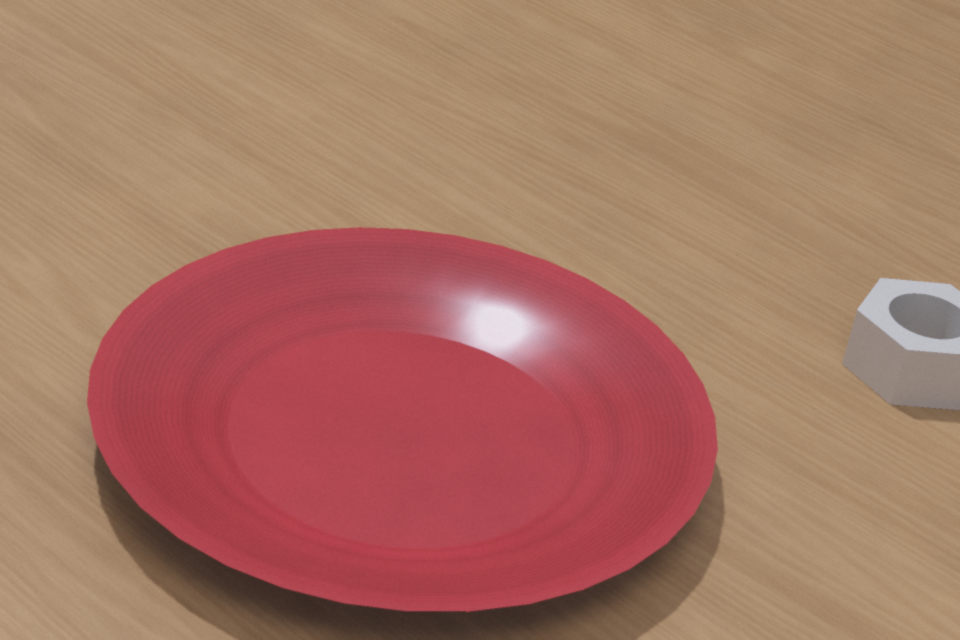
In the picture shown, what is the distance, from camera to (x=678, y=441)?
1.636 ft

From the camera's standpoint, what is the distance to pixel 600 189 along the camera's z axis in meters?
0.638

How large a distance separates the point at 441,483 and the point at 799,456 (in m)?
0.107

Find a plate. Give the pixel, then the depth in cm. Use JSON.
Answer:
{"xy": [402, 419], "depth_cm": 51.0}

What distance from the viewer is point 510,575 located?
44.8 cm

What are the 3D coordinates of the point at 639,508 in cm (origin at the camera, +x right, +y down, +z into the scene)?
(4.1, 4.9, 47.5)

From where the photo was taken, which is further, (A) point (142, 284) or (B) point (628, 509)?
(A) point (142, 284)

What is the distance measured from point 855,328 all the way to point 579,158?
5.46 inches

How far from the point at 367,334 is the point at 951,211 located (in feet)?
0.766

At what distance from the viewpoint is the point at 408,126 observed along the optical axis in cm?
65.9

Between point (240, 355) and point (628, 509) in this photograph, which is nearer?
point (628, 509)

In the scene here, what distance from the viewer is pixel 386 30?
0.722m

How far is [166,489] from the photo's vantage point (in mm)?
458

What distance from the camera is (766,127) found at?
0.691 meters

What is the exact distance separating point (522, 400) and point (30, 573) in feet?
0.486

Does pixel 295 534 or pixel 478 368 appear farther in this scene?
pixel 478 368

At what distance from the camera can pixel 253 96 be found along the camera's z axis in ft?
2.178

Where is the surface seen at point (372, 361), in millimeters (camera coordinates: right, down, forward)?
(-31, 12, 531)
